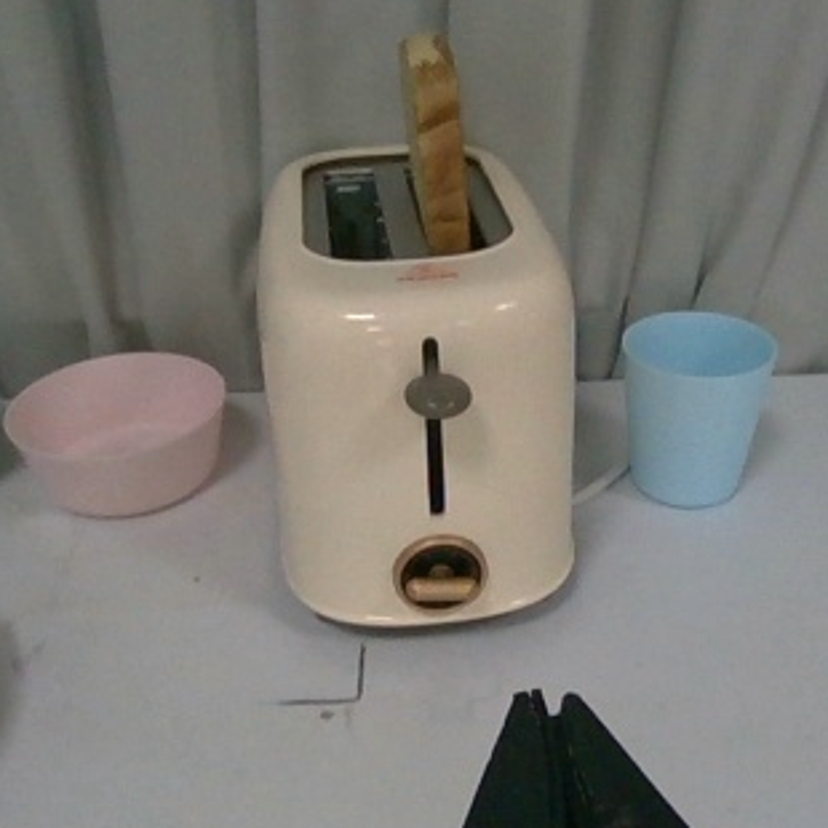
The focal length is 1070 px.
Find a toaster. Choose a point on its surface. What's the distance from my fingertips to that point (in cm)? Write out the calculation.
Where the fingertips would meet: at (501, 714), depth ≈ 10.0 cm
Toaster: at (420, 375), depth ≈ 40.1 cm
Ahead = object depth - fingertip depth = 40.1 - 10.0 = 30.1 cm
Right of the fingertips ≈ -0.7 cm
Down from the fingertips ≈ -6.0 cm
Distance = sqrt(ahead^2 + right^2 + down^2) = sqrt(30.1^2 + (-0.7)^2 + (-6.0)^2) = 30.7 cm
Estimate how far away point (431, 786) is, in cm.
40.1
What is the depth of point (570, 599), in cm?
49.3
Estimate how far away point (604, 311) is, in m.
0.626
